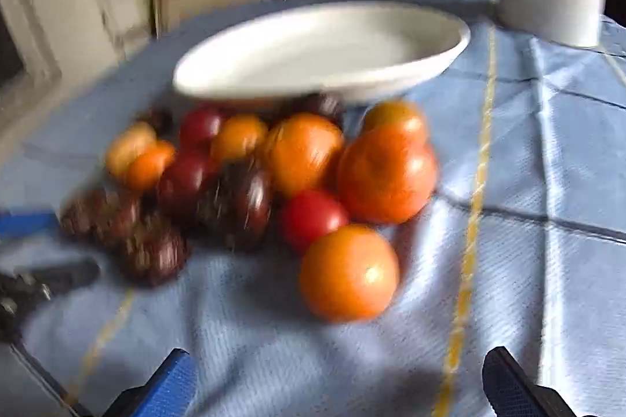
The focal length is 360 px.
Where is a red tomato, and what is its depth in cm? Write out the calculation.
Pixel: (313, 213)
Opposite edges: (283, 233), (336, 199)
Apparent span = sqrt((336 - 283)**2 + (233 - 199)**2) = 63 px
Physical span ~ 2.8 cm
Distance = focal length * physical span / apparent span = 360 * 2.8 / 63 = 16.0 cm
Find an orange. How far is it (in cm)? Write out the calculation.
Pixel: (349, 273)
Opposite edges: (299, 277), (398, 268)
Apparent span = sqrt((398 - 299)**2 + (277 - 268)**2) = 99 px
Physical span ~ 3.7 cm
Distance = focal length * physical span / apparent span = 360 * 3.7 / 99 = 13.5 cm
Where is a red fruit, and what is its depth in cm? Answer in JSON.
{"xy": [181, 184], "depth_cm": 17.0}
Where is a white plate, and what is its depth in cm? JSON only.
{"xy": [355, 51], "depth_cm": 30.9}
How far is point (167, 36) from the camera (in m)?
0.55
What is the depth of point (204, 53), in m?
0.30
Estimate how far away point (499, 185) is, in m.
0.18
